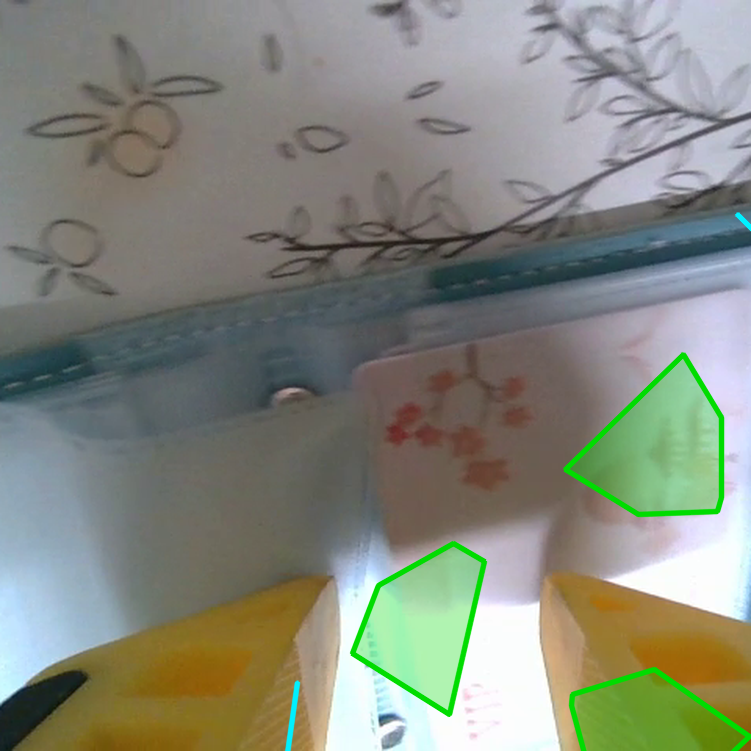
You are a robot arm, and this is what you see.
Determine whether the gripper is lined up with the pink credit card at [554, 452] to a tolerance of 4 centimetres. yes
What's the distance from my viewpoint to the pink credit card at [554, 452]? Estimated at 8.9 centimetres.
